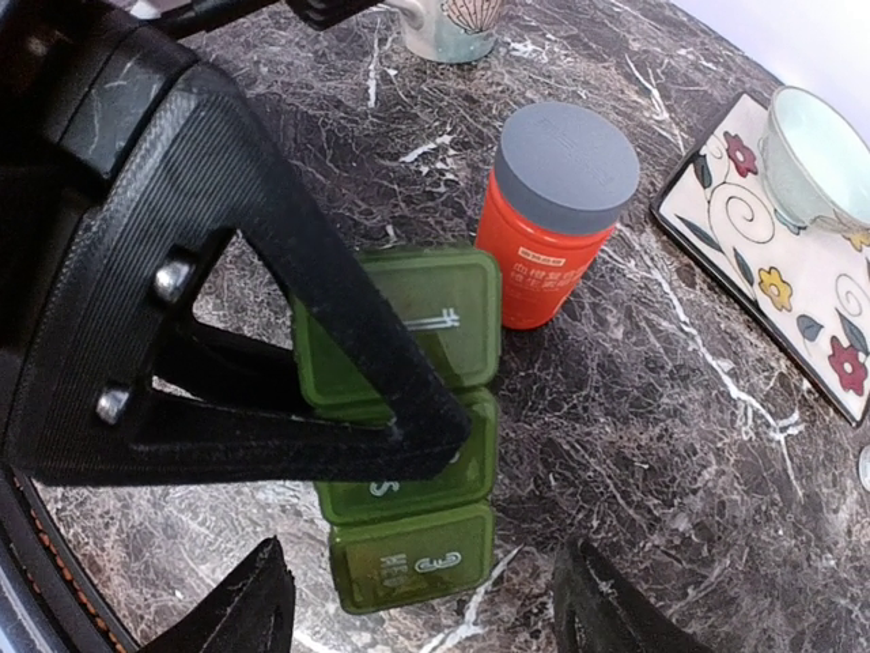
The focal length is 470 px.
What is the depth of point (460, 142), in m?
0.281
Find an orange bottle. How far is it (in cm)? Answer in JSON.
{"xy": [566, 173], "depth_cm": 14.3}
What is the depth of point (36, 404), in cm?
4.7
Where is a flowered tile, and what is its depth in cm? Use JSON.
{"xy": [802, 279], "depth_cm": 24.8}
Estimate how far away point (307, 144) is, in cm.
27.7
